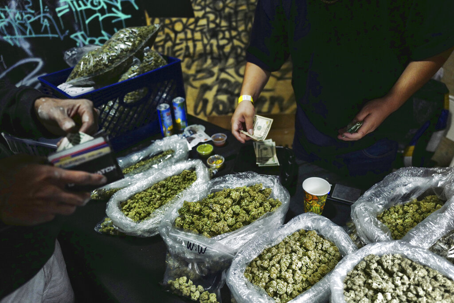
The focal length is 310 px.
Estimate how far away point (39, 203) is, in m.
0.508
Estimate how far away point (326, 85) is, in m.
1.079
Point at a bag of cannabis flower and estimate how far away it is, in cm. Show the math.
Location: (154, 197)
Edge pixels: (113, 224), (204, 164)
Span in the image = sqrt((204 - 113)**2 + (224 - 164)**2) = 109 px
Real span ~ 33.4 cm
Depth = focal length * real span / span in the image = 310 * 33.4 / 109 = 95.0 cm
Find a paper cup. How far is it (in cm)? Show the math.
Location: (315, 194)
Edge pixels: (314, 212), (317, 177)
Span in the image = sqrt((317 - 314)**2 + (212 - 177)**2) = 35 px
Real span ~ 10.0 cm
Depth = focal length * real span / span in the image = 310 * 10.0 / 35 = 88.6 cm
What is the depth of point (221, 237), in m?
0.783
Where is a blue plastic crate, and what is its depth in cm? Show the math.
Location: (125, 113)
Edge pixels: (45, 92), (185, 96)
Span in the image = sqrt((185 - 45)**2 + (96 - 92)**2) = 140 px
Real span ~ 54.8 cm
Depth = focal length * real span / span in the image = 310 * 54.8 / 140 = 121.3 cm
